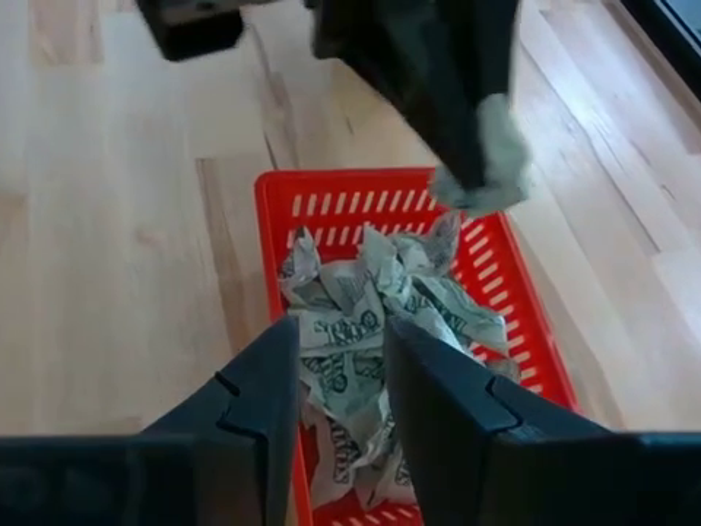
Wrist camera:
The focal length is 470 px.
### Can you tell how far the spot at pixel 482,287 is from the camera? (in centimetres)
about 23.2 cm

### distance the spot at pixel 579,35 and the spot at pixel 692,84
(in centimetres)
about 9.9 cm

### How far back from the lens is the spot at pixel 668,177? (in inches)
about 14.0 in

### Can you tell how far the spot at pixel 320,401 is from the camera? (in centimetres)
about 19.1 cm

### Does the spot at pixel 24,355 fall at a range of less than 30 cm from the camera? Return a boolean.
true

